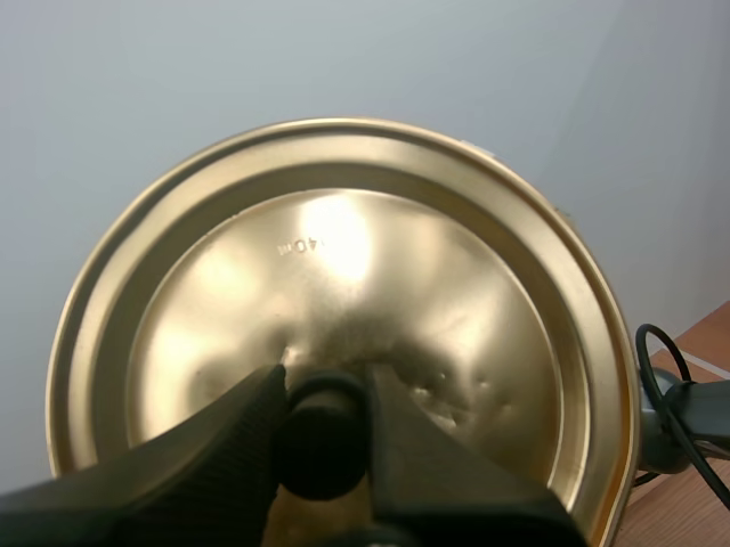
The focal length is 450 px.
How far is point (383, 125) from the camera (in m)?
0.125
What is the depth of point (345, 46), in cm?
39.9
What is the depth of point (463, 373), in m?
0.135
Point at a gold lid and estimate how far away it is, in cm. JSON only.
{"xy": [342, 309], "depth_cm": 13.6}
